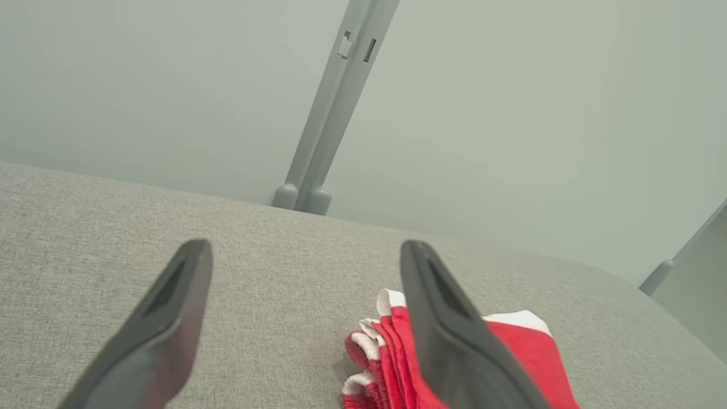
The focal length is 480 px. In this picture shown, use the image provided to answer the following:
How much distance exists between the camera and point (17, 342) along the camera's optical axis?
0.21 m

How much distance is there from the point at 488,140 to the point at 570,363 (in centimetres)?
49.8

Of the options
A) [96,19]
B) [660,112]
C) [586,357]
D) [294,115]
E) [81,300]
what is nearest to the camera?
[81,300]

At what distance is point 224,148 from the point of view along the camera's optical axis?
27.26 inches

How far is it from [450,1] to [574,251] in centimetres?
64.7

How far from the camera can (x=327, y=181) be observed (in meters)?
0.79

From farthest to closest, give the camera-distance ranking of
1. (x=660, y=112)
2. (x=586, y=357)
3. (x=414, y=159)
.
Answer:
(x=660, y=112), (x=414, y=159), (x=586, y=357)

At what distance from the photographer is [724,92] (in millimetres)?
961

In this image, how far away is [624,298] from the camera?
61.3 centimetres

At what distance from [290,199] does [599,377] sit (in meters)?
0.50

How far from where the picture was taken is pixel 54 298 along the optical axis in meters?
0.24

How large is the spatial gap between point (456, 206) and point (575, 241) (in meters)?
0.33

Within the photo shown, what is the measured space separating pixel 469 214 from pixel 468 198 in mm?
38

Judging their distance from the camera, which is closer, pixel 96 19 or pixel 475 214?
pixel 96 19

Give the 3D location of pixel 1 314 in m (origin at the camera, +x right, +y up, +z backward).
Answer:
(-0.192, -0.059, -0.221)

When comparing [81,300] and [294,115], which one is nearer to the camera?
[81,300]

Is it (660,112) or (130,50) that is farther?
(660,112)

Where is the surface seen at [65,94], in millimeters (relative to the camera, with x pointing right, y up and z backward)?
(-389, 147, -572)

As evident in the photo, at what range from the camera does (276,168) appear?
740 millimetres

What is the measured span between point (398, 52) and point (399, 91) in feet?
0.19

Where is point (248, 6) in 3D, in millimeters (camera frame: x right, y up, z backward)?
(-146, 253, -599)

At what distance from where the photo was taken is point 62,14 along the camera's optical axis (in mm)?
525

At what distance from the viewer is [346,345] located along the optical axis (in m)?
0.29
